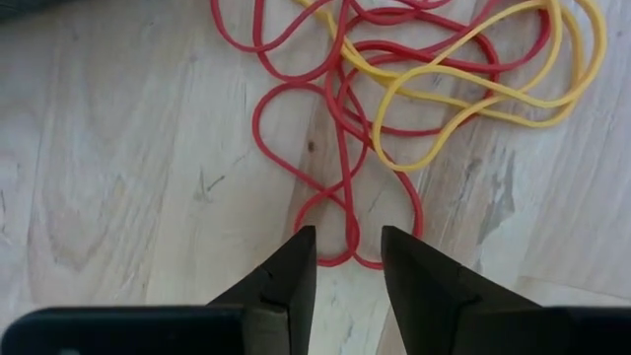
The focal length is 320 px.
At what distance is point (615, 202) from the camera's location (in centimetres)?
12.9

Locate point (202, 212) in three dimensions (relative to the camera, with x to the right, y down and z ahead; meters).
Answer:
(-0.045, 0.012, 0.126)

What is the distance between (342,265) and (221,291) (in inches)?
1.98

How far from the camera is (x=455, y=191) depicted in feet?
0.41

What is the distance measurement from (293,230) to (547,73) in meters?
0.11

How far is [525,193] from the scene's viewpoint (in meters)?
0.13

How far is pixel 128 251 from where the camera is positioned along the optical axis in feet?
0.42

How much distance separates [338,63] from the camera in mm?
115

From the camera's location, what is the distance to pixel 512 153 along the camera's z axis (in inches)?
4.91

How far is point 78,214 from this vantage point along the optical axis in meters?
0.12

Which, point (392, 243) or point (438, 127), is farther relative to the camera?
point (438, 127)

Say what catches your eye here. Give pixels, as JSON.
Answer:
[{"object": "rubber bands", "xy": [414, 90]}]

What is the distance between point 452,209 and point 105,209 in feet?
0.45

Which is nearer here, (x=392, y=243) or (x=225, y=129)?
(x=392, y=243)

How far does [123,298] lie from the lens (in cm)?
12.9

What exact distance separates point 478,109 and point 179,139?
0.11m

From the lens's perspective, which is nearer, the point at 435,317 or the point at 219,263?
the point at 435,317

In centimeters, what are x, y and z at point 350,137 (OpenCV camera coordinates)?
(1.2, -1.7, 12.1)
